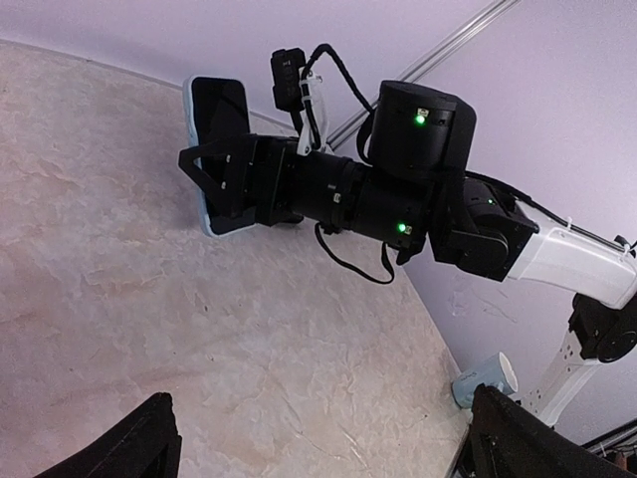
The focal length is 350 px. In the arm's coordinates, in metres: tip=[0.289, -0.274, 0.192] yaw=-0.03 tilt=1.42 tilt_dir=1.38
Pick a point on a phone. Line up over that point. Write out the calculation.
Phone: at (215, 105)
Where the gripper would land: (129, 470)
Error right in the picture ~ -0.074 m (measured parallel to the ground, though from here the point appears right of the landing spot)
Error up in the picture ~ 0.266 m
Picture right, in the arm's axes = (cos(yaw), sin(yaw)) = (cos(-0.03), sin(-0.03)) = (1.000, -0.030)
Picture up, in the arm's axes = (-sin(yaw), cos(yaw)) = (0.030, 1.000)
Move = error right * picture right + error up * picture up = -0.074 * (1.000, -0.030) + 0.266 * (0.030, 1.000) = (-0.066, 0.268) m
Target = tip + move = (0.289, -0.274) + (-0.066, 0.268) = (0.223, -0.006) m
Distance to move = sqrt((-0.066)**2 + 0.268**2) = 0.276 m
Lined up to begin with (within 0.02 m)? 0.276 >= 0.02, so no
